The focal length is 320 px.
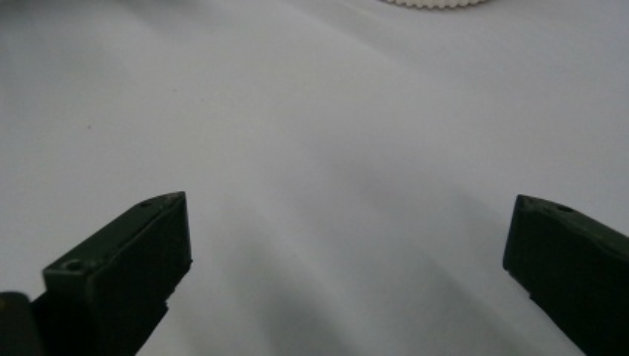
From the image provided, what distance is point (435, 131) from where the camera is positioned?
153 mm

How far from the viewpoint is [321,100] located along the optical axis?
0.576 ft

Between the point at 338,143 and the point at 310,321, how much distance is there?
81mm

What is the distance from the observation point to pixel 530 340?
9.9cm

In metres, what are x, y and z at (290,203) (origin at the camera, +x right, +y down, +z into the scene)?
(-0.010, 0.011, 0.139)

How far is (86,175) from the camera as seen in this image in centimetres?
16.5

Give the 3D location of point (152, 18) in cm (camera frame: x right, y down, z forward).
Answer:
(-13.1, -12.9, 25.9)

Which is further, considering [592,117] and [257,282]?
[592,117]

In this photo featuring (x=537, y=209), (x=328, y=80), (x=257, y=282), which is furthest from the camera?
(x=328, y=80)

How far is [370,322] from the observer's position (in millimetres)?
108

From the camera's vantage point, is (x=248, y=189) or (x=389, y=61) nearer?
(x=248, y=189)

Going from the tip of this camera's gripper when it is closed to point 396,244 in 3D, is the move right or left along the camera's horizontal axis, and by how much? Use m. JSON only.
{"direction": "right", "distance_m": 0.023}

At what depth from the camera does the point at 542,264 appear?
0.245ft

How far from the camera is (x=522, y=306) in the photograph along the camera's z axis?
4.14 inches

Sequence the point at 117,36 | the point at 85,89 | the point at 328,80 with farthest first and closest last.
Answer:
1. the point at 117,36
2. the point at 85,89
3. the point at 328,80

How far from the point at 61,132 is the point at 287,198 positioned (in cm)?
14.9

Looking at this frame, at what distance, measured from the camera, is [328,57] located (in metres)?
0.198

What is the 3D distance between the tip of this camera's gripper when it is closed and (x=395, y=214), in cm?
3.1

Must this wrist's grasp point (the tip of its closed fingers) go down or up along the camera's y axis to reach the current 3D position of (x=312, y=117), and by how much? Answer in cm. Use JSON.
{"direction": "up", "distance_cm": 3.8}

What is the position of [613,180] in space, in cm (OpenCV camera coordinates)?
(11.9, 0.1, 12.7)

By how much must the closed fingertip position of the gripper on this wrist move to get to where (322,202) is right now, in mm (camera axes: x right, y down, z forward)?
(-5, 4, 25)

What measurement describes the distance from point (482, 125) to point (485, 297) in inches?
3.21

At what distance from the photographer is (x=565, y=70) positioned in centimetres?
16.7

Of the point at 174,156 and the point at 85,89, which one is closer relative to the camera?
the point at 174,156

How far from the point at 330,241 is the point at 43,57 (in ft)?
0.879

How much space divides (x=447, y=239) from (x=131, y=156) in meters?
0.157

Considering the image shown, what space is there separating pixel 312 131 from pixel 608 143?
0.428 ft
